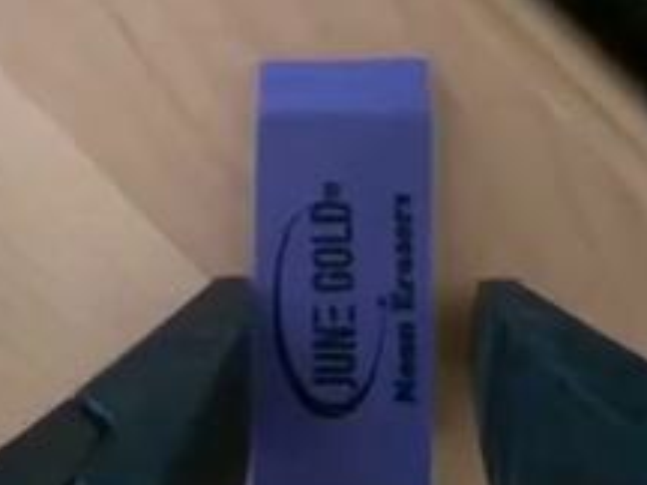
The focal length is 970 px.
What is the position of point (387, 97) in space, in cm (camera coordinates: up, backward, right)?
(1.4, -9.2, 0.6)

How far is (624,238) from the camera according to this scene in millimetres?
102

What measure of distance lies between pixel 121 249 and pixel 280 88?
0.083 ft

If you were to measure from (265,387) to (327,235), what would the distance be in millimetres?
15

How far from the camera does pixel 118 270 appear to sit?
0.338ft

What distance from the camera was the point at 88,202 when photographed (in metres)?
0.103

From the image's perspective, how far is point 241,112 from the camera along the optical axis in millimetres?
99

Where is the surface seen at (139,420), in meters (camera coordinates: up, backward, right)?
(-0.013, -0.070, -0.013)

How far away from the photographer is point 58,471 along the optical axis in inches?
2.49

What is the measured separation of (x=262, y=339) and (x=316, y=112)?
0.072 ft

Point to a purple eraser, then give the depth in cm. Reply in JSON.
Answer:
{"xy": [345, 285], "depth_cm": 9.2}

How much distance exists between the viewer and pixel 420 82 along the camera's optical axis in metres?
0.093

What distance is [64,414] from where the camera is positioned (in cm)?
7.1

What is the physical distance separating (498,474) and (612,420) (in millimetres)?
26

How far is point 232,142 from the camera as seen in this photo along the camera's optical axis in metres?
0.100
